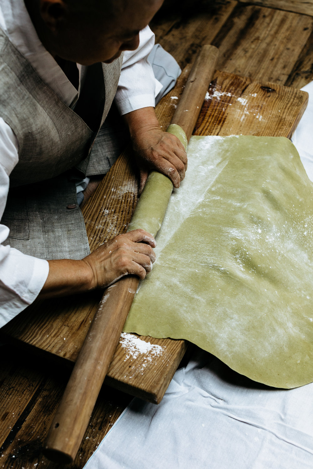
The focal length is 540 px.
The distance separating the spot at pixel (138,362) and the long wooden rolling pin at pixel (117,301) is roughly 12.9 centimeters.
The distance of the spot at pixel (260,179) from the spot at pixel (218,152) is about 15.3 centimeters.
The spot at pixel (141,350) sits 108.8 centimeters from the camera.
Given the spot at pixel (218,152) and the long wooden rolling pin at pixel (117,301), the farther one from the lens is the spot at pixel (218,152).
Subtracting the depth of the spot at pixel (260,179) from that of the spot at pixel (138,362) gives -27.1 centimeters.
